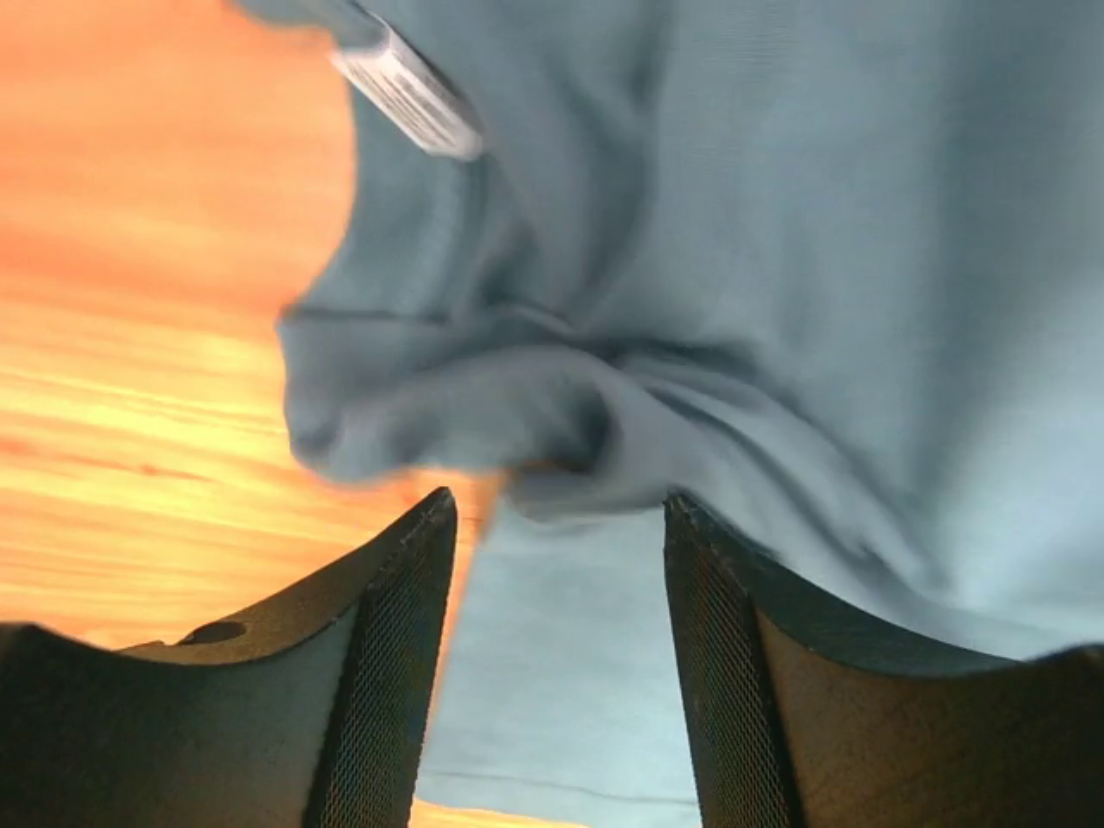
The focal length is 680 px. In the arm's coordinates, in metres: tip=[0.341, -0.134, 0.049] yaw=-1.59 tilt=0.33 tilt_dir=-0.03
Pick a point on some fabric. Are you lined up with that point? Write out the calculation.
Fabric: pixel (765, 259)
Where the gripper would land: (559, 434)
Offset right in the image ≈ 0.047 m
Offset up in the image ≈ 0.047 m
Image right, in the arm's axes = (cos(yaw), sin(yaw)) = (cos(-1.59), sin(-1.59)) = (-0.019, -1.000)
Image up, in the arm's axes = (-sin(yaw), cos(yaw)) = (1.000, -0.019)
Move = offset right · image right + offset up · image up = 0.047 · (-0.019, -1.000) + 0.047 · (1.000, -0.019) = (0.046, -0.048) m
Target = tip + move = (0.341, -0.134) + (0.046, -0.048) = (0.387, -0.182) m
Distance to move = √(0.046² + (-0.048)²) = 0.066 m
Lined up (within 0.02 m)? 0.066 ≥ 0.02, so no
